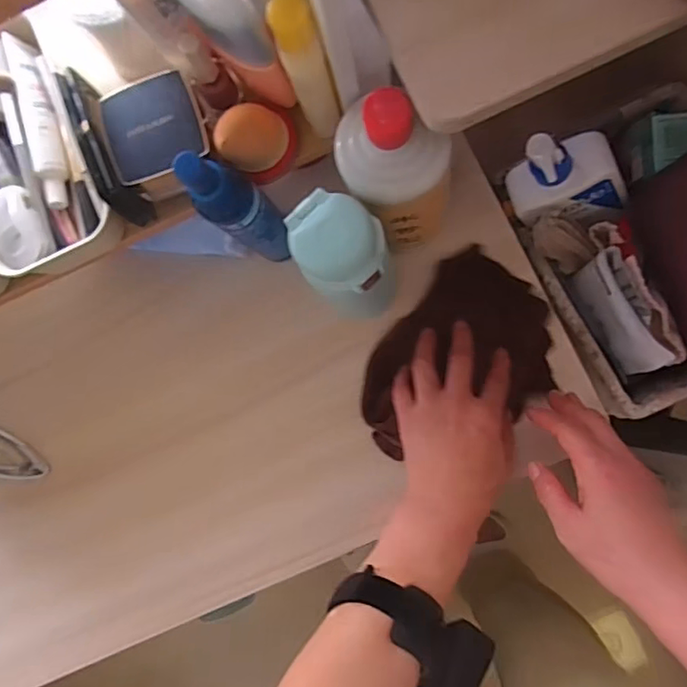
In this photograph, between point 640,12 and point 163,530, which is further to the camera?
point 163,530

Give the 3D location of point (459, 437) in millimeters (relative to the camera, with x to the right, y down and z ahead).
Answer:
(84, 68, 412)

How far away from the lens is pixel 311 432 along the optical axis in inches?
20.89

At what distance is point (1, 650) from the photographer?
53.3cm

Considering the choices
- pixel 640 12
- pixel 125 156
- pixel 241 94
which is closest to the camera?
pixel 640 12

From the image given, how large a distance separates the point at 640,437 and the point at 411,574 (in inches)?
22.92

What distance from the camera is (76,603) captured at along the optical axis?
54.1 centimetres

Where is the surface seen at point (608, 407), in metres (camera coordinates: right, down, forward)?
(0.247, 0.060, 0.530)

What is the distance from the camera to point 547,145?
447mm

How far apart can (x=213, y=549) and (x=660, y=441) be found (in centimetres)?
60.0

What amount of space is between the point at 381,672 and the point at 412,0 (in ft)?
1.189

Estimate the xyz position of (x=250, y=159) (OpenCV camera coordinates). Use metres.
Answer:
(-0.068, -0.134, 0.413)

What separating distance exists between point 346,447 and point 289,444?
0.058 metres

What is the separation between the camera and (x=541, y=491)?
15.75 inches

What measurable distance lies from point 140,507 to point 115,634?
0.115 m

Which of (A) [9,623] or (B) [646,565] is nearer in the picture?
(B) [646,565]

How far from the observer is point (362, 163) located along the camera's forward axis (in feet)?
1.243

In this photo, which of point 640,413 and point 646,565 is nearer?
point 646,565

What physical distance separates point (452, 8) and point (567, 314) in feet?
1.006

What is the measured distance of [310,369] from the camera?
0.533 m

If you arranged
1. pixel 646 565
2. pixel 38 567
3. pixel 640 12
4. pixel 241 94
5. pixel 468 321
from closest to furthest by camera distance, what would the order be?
pixel 640 12 < pixel 646 565 < pixel 241 94 < pixel 468 321 < pixel 38 567

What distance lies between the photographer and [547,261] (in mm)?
536

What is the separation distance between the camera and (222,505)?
54.6cm
